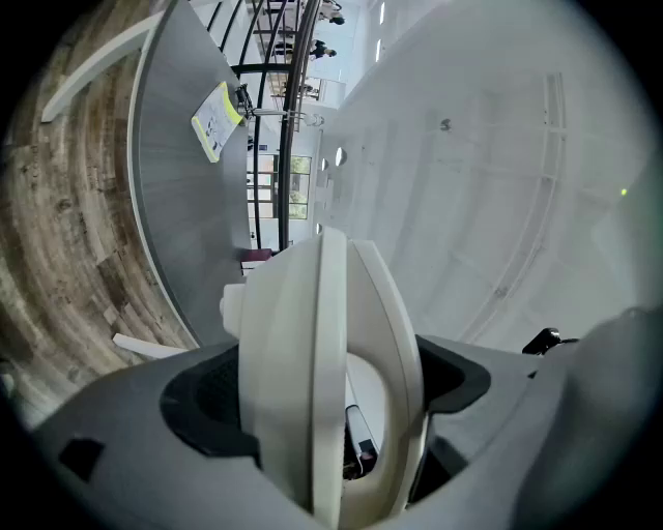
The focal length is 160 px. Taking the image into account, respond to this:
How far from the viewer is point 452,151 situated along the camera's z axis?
219.4cm

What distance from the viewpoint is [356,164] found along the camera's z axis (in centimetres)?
560.6

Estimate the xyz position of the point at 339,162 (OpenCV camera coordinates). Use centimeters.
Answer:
(20.3, -287.6, 400.0)

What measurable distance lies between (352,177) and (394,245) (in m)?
3.71

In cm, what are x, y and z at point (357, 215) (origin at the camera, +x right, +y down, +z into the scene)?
(103.3, -190.4, 609.3)

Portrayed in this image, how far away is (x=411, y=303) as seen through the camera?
3482 millimetres

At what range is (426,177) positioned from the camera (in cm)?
295.8

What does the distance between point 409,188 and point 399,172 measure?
68.0 centimetres

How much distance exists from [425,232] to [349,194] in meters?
4.32

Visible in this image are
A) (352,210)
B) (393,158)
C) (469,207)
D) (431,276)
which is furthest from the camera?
(352,210)

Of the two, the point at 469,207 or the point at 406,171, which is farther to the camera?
the point at 406,171

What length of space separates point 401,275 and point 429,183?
2.33 m

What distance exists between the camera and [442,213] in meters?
2.64

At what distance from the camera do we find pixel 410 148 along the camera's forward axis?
3.21 metres

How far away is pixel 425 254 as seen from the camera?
313.6cm

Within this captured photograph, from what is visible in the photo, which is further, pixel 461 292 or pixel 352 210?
pixel 352 210

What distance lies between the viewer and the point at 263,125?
18.805ft

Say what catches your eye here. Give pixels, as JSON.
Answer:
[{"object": "telephone", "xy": [322, 373]}]
